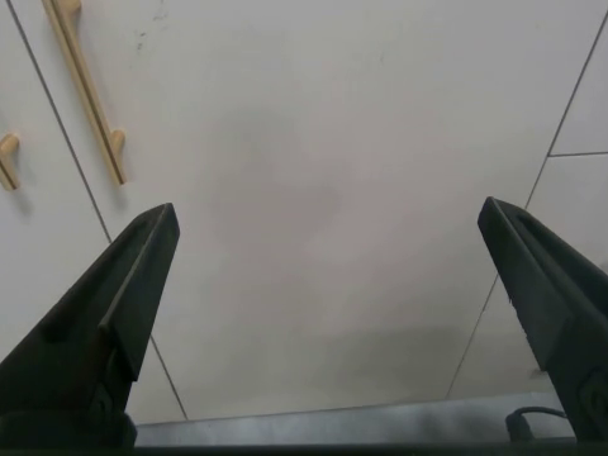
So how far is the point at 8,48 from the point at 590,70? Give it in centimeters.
Looks like 41.0 cm.

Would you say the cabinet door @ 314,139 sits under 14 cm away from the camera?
No.

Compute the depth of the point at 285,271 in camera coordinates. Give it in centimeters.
Approximately 42.5 cm.

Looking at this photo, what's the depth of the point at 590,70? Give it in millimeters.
I'd say 309 mm.

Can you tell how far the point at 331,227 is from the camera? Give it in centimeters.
Estimated at 38.9 cm.

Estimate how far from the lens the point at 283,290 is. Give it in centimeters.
The depth is 44.4 cm.

